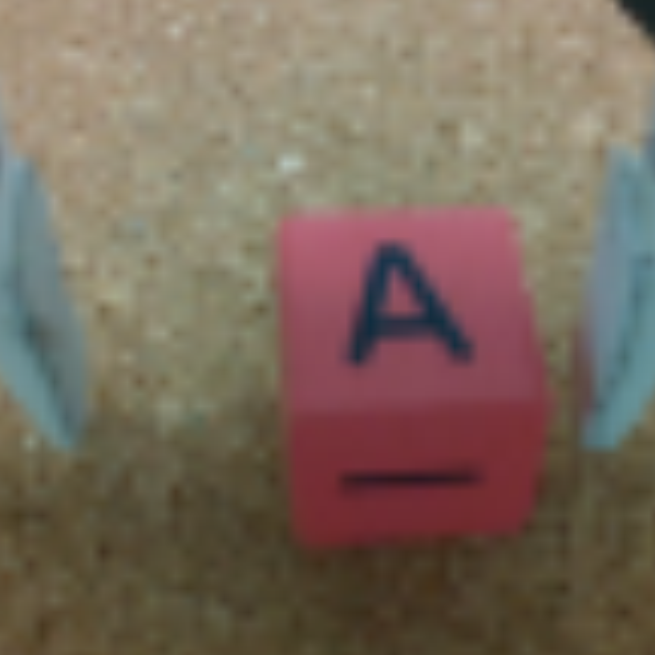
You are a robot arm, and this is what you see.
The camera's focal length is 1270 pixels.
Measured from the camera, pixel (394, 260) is 17.4 cm away.
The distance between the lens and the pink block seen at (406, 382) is 17.3 cm.
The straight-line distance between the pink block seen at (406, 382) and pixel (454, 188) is 5.8 cm.
